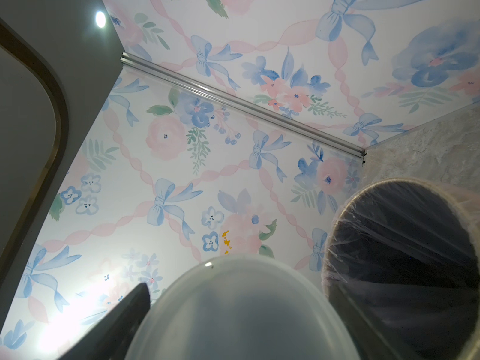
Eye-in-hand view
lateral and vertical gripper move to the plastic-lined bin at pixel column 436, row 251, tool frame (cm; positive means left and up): [-29.6, -14.5]
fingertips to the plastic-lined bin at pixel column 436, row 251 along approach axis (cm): 17.4
